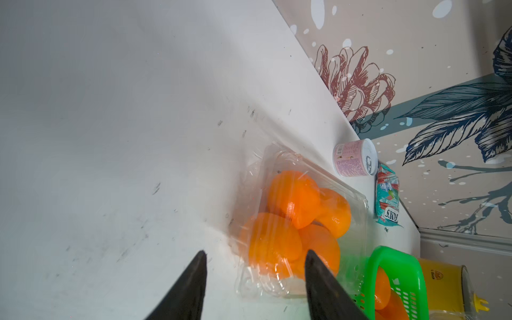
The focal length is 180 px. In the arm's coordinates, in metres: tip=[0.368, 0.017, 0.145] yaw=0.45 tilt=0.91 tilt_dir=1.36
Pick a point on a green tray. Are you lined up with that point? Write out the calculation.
Green tray: pixel (399, 263)
Spot straight below the gripper: (179, 226)
Gap right in the image: about 0.381 m
Gap up in the image: about -0.087 m
Image right, in the arm's axes = (cos(yaw), sin(yaw)) = (cos(0.45), sin(0.45)) = (0.900, 0.435)
Image up, in the arm's axes = (-sin(yaw), cos(yaw)) = (-0.435, 0.900)
Move = gap right * image right + gap up * image up = 0.381 * (0.900, 0.435) + (-0.087) * (-0.435, 0.900) = (0.381, 0.087) m
Goal = tip + move = (0.368, 0.017) + (0.381, 0.087) = (0.749, 0.104) m
Length of the move = sqrt(0.381^2 + 0.087^2) = 0.391 m
Lined up (within 0.02 m)? 0.391 >= 0.02, so no
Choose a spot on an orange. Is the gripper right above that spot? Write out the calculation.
Orange: pixel (294, 191)
Spot straight below the gripper: (179, 226)
Gap right in the image: about 0.116 m
Gap up in the image: about 0.036 m
Image right, in the arm's axes = (cos(yaw), sin(yaw)) = (cos(0.45), sin(0.45)) = (0.900, 0.435)
Image up, in the arm's axes = (-sin(yaw), cos(yaw)) = (-0.435, 0.900)
Move = gap right * image right + gap up * image up = 0.116 * (0.900, 0.435) + 0.036 * (-0.435, 0.900) = (0.089, 0.083) m
Goal = tip + move = (0.368, 0.017) + (0.089, 0.083) = (0.457, 0.100) m
Length of the move = sqrt(0.089^2 + 0.083^2) = 0.122 m
Lined up (within 0.02 m)? 0.122 >= 0.02, so no
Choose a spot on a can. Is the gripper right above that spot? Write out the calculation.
Can: pixel (354, 156)
Spot straight below the gripper: (179, 226)
Gap right in the image: about 0.321 m
Gap up in the image: about 0.106 m
Image right, in the arm's axes = (cos(yaw), sin(yaw)) = (cos(0.45), sin(0.45)) = (0.900, 0.435)
Image up, in the arm's axes = (-sin(yaw), cos(yaw)) = (-0.435, 0.900)
Move = gap right * image right + gap up * image up = 0.321 * (0.900, 0.435) + 0.106 * (-0.435, 0.900) = (0.243, 0.235) m
Goal = tip + move = (0.368, 0.017) + (0.243, 0.235) = (0.611, 0.252) m
Length of the move = sqrt(0.243^2 + 0.235^2) = 0.338 m
Lined up (within 0.02 m)? 0.338 >= 0.02, so no
